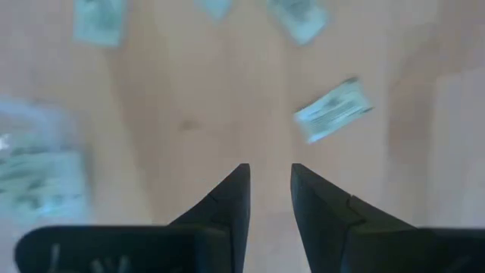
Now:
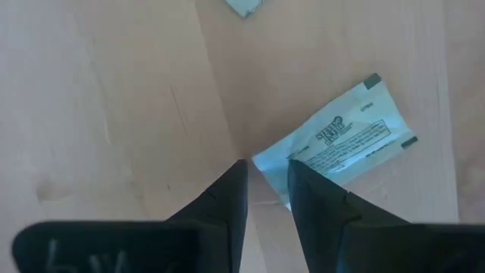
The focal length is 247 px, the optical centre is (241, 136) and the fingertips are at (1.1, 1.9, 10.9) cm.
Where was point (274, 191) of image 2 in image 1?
[301, 132]
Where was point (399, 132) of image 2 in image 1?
[362, 105]
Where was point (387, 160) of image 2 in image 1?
[356, 118]
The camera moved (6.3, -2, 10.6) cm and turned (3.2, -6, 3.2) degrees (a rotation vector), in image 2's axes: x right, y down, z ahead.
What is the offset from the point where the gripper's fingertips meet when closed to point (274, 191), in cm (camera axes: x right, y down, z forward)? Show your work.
Same point in image 1: (301, 132)
Lens distortion: small
With the camera's turn undone = (301, 132) rotated by (-3.2, 6, -3.2) degrees = (329, 142)
Disparity in x = 329 - 274 = 55 px
Pixels from centre = 329 - 241 = 88 px
Depth = (focal length * move right - pixels from centre * move ahead) / disparity = (247 * 6.3 - 88 * 10.6) / 55 = (1556.1 - 932.8) / 55 = 623.3 / 55 = 11.3 cm
Right of the camera = (x - centre x) * depth / focal length = (274 - 241) * 11.3 / 247 = 1.5 cm
Down from the camera = (y - centre y) * depth / focal length = (191 - 136) * 11.3 / 247 = 2.5 cm
From the fingertips = (right, down, depth) - fingertips = (1.5, 2.5, 11.3) - (1.1, 1.9, 10.9) = (0.4, 0.6, 0.4) cm
Between the fingers? yes
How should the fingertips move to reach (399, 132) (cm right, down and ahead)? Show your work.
Same point in image 1: (362, 105)
Lens distortion: small
With the camera's turn undone = (362, 105) rotated by (-3.2, 6, -3.2) degrees = (393, 110)
Disparity in y = 110 - 132 = -22 px
Pixels from centre = 110 - 136 = -26 px
Depth = (focal length * move down - pixels from centre * move ahead) / disparity = (247 * (-2) - (-26) * 10.6) / (-22) = (-494 - (-275.6)) / (-22) = -218.4 / (-22) = 9.9 cm
Right of the camera = (x - centre x) * depth / focal length = (399 - 241) * 9.9 / 247 = 6.3 cm
Down from the camera = (y - centre y) * depth / focal length = (132 - 136) * 9.9 / 247 = -0.2 cm
From the fingertips = (right, down, depth) - fingertips = (6.3, -0.2, 9.9) - (1.1, 1.9, 10.9) = (5.2, -2.1, -1.0) cm
Between the fingers? no
